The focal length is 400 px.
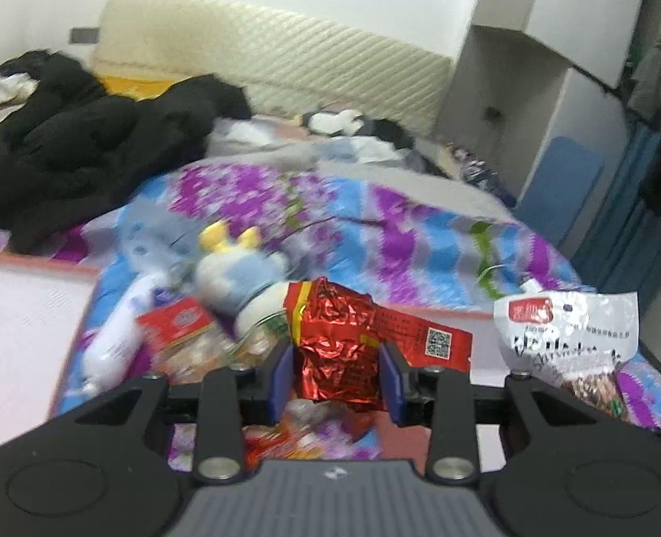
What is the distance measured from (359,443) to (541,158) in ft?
6.292

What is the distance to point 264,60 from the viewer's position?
1751 millimetres

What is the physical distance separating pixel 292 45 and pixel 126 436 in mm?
2027

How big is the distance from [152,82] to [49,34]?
0.786 meters

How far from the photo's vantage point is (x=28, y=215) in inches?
22.85

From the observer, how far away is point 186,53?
164.2cm

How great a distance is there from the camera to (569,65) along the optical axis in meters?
1.571

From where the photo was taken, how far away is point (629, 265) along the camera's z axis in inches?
76.22

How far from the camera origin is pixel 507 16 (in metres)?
1.511

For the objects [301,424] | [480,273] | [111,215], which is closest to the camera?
[301,424]

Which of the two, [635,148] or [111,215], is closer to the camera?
[111,215]

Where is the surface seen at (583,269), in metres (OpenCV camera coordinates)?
(1.713, 0.020, 2.302)

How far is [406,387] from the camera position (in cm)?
10.4

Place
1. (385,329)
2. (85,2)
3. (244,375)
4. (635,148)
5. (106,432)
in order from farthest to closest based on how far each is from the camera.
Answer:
(635,148) → (85,2) → (385,329) → (244,375) → (106,432)

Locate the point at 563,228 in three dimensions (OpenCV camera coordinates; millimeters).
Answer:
(1127, -186, 1682)

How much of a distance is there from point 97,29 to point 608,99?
9.256 ft

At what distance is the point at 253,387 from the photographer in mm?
104

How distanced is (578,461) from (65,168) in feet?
2.828

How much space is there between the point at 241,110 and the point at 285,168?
412mm

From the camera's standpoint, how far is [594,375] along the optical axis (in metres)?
0.188

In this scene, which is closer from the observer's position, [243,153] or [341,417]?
[341,417]

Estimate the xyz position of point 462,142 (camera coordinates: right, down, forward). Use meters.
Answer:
(0.791, -0.753, 2.202)

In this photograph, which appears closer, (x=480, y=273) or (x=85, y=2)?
(x=480, y=273)
